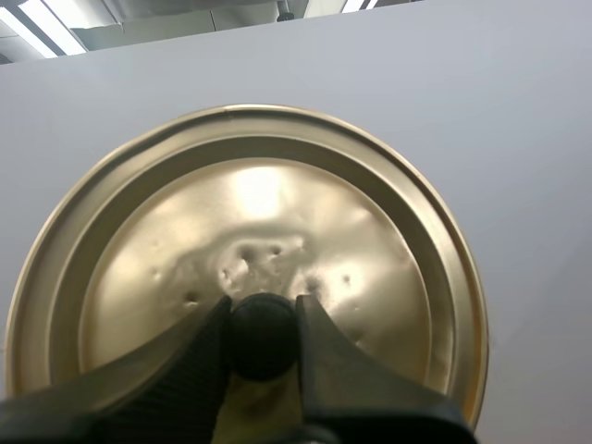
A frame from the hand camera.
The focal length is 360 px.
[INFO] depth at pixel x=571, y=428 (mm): 493
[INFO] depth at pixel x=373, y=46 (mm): 357
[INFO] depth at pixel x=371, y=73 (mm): 358
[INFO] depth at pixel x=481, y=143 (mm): 453
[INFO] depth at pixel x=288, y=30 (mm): 341
